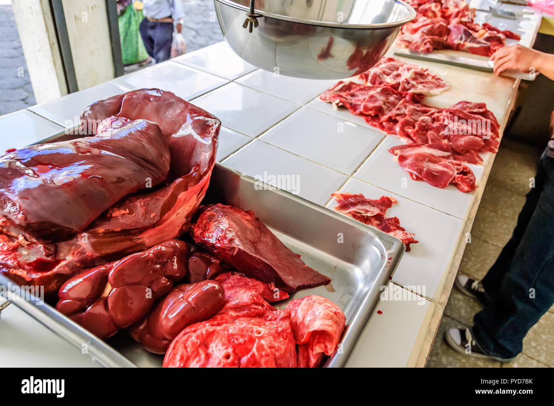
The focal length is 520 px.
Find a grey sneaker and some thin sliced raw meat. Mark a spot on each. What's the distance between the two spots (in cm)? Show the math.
Grey sneaker: at (468, 344), depth ≈ 160.5 cm
Thin sliced raw meat: at (405, 77), depth ≈ 187.1 cm
Offset in the image plane ≈ 90.8 cm
Depth offset = 187.1 − 160.5 = 26.6 cm
Distance = √(offset in the image plane² + depth offset²) = √(90.8² + 26.6²) = 94.6 cm
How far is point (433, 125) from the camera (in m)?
1.624
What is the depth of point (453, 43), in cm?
227.2
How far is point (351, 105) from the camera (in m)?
1.713
